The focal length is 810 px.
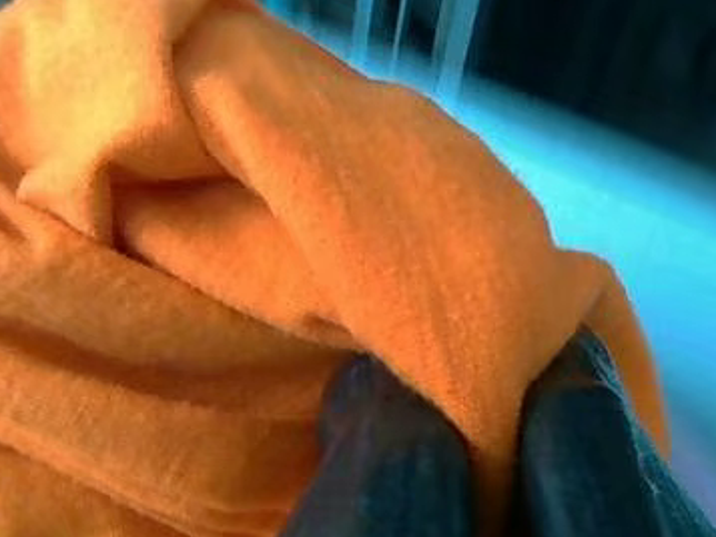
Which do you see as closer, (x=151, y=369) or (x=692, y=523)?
(x=692, y=523)

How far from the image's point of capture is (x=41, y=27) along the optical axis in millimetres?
102

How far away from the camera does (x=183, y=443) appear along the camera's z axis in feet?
0.295

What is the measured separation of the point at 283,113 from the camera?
8.4 cm

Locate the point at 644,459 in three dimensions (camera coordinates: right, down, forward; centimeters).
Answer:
(2.3, 1.5, 6.2)

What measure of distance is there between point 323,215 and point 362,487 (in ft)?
0.086

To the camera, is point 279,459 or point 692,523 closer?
point 692,523

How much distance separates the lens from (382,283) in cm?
7.1

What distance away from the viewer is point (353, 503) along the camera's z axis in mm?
60

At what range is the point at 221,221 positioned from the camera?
0.090 m

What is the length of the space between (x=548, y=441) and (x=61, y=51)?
0.072 metres

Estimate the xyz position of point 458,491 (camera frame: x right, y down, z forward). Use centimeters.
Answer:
(0.8, 1.7, 6.1)

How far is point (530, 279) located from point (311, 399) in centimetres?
3.3

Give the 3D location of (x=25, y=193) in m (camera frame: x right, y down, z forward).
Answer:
(-0.038, -0.008, 0.096)

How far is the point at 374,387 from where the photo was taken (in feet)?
0.230

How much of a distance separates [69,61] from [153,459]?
1.84 inches

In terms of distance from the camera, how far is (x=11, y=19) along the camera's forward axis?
0.106 meters

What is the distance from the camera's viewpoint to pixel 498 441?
0.066 metres

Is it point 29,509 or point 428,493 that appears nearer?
point 428,493

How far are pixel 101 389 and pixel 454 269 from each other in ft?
0.144
